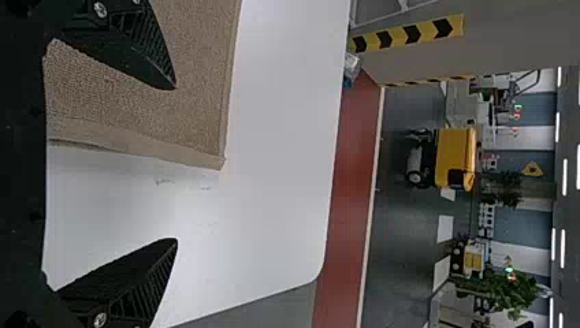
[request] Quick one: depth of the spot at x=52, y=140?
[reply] 209 millimeters
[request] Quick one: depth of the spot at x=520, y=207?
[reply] 12233 millimeters
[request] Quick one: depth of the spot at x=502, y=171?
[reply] 12258 millimeters
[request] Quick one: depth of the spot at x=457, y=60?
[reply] 2213 millimeters
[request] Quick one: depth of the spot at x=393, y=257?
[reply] 3668 millimeters
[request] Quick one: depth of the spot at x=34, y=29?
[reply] 109 millimeters
